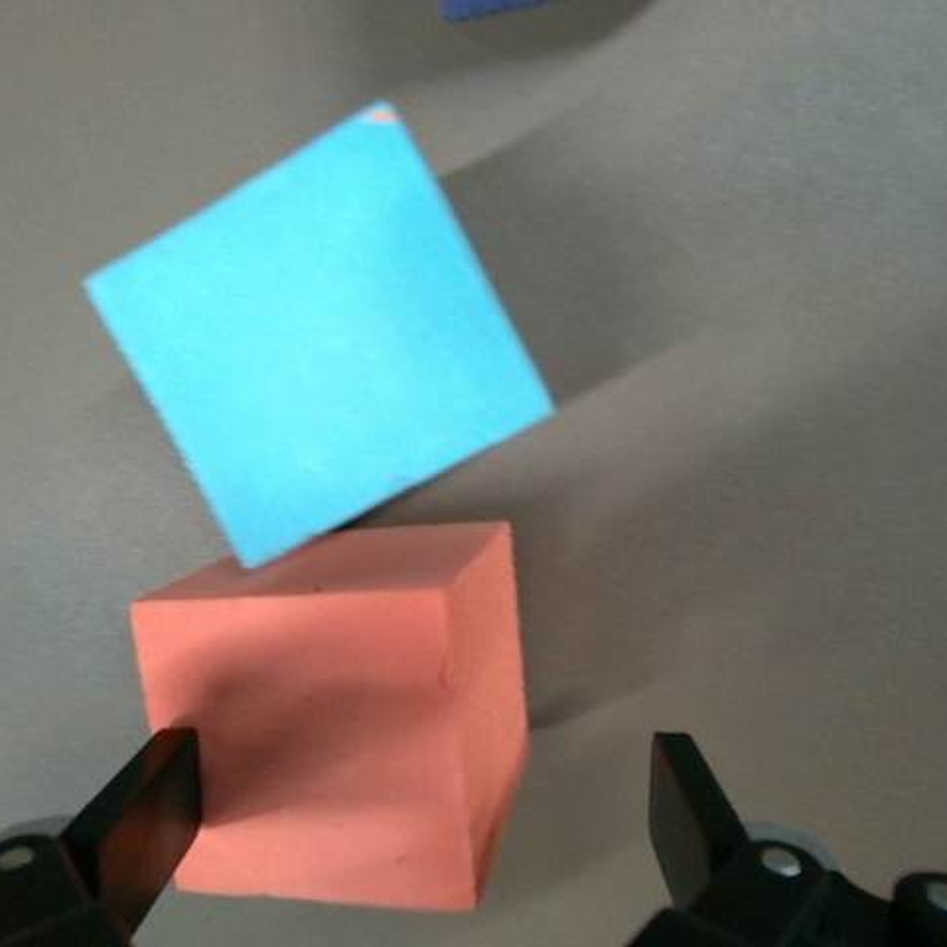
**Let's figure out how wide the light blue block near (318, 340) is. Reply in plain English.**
In reality, the light blue block near (318, 340) is 0.060 metres wide.

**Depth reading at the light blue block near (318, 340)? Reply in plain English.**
The light blue block near (318, 340) has a depth from the camera of 0.129 metres.

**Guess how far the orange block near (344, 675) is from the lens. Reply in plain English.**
Seen from the camera, the orange block near (344, 675) lies at a depth of 0.137 metres.

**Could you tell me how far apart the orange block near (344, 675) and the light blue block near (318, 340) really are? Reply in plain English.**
The orange block near (344, 675) and the light blue block near (318, 340) sit about 0.059 metres from each other.

